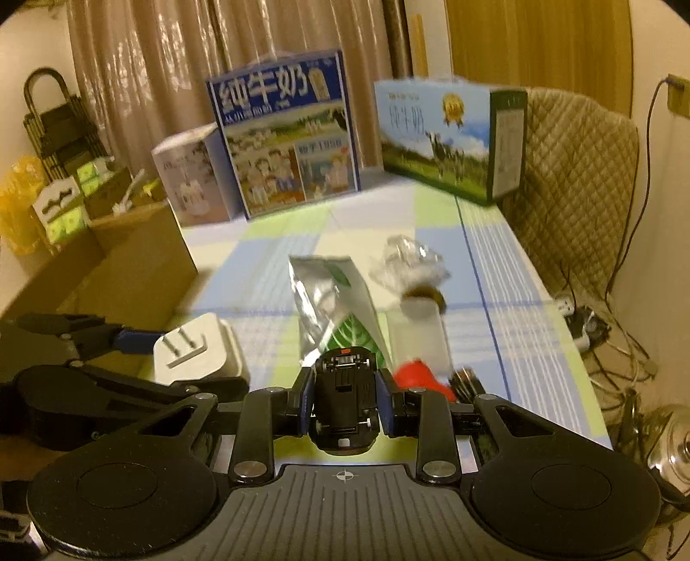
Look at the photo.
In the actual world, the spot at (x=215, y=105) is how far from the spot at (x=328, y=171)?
23.9 cm
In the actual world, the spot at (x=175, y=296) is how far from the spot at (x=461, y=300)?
38.2 cm
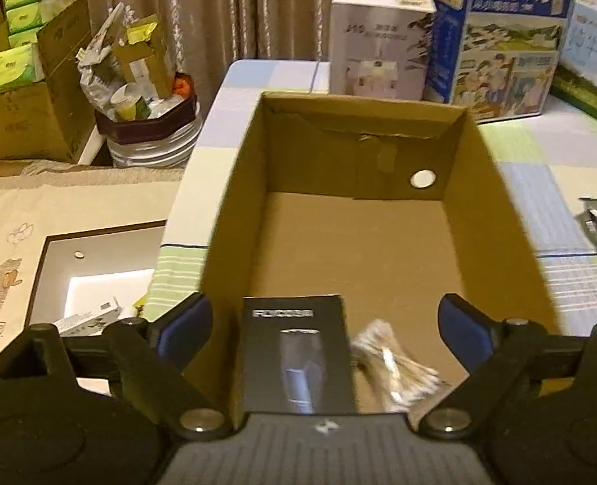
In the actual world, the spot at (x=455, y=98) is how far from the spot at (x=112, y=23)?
94.2 cm
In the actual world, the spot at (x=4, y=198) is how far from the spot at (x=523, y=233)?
111.9 cm
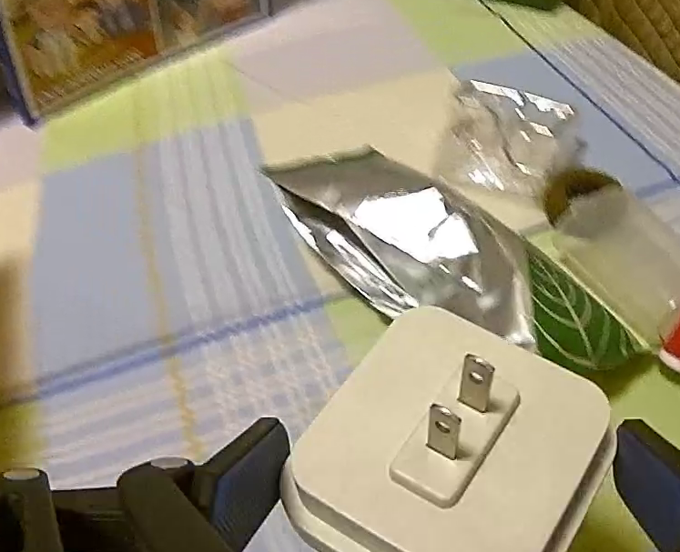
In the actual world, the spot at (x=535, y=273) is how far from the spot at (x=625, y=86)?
25.2 cm
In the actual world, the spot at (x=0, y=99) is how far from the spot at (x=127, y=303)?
28.2 cm
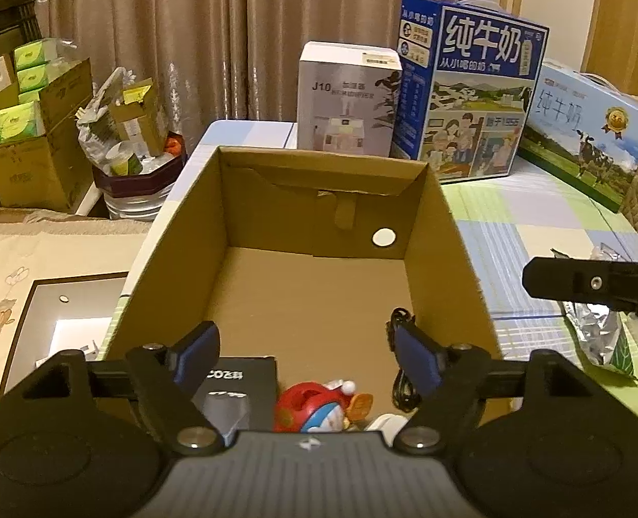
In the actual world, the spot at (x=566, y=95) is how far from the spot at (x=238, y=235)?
62.6 cm
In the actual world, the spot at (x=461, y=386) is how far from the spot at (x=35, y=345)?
71.6 cm
